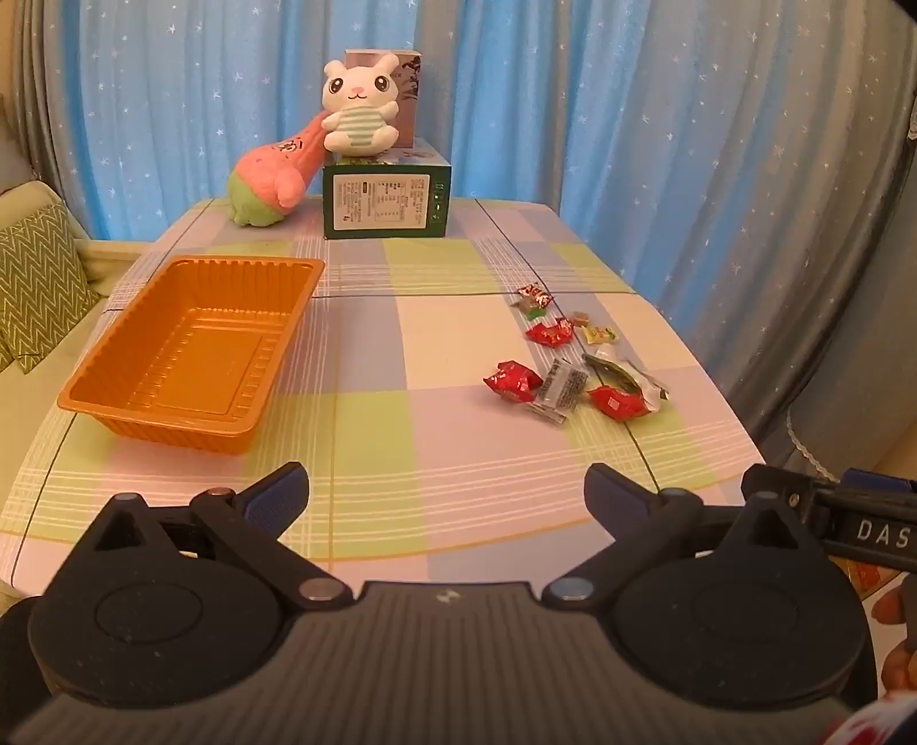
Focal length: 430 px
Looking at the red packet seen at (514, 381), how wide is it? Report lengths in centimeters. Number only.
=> 4.3
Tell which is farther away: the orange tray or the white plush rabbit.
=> white plush rabbit
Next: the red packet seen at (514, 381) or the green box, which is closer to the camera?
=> red packet
